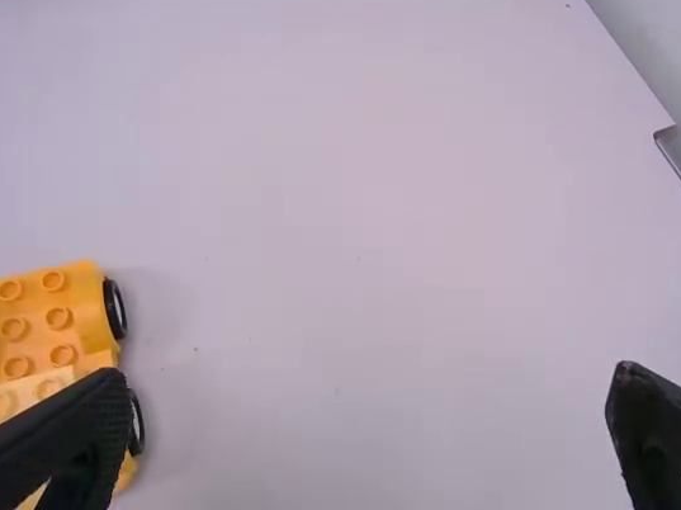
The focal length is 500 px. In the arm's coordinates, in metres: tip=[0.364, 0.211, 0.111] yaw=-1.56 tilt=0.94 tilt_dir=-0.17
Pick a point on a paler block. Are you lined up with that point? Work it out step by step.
Paler block: at (6, 402)
Going straight down, the gripper lands at: (294, 434)
Offset right in the picture ≈ -0.106 m
Offset up in the picture ≈ 0.008 m
Picture right, in the arm's axes = (cos(yaw), sin(yaw)) = (cos(-1.56), sin(-1.56)) = (0.011, -1.000)
Picture up, in the arm's axes = (-sin(yaw), cos(yaw)) = (1.000, 0.011)
Move = offset right × picture right + offset up × picture up = -0.106 × (0.011, -1.000) + 0.008 × (1.000, 0.011) = (0.007, 0.106) m
New position = tip + move = (0.364, 0.211) + (0.007, 0.106) = (0.371, 0.317) m
Distance to move = √(0.007² + 0.106²) = 0.106 m
Lined up (within 0.02 m)? 0.106 ≥ 0.02, so no
